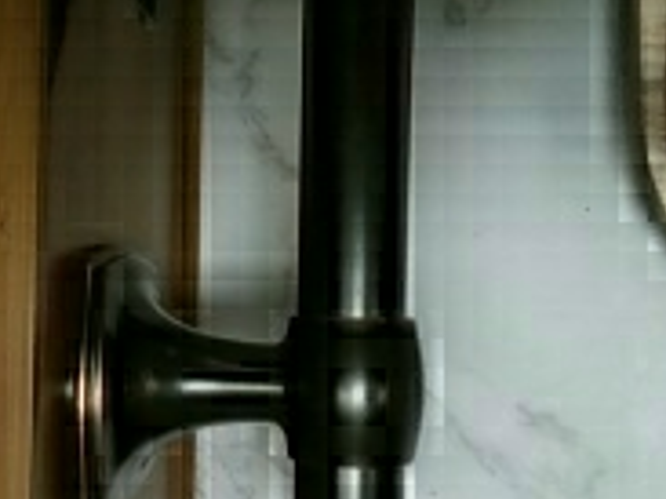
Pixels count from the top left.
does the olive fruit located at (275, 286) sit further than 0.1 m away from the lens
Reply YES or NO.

There isn't an olive fruit in this view.

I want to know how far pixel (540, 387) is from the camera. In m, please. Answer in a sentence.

I'd say 0.293 m.

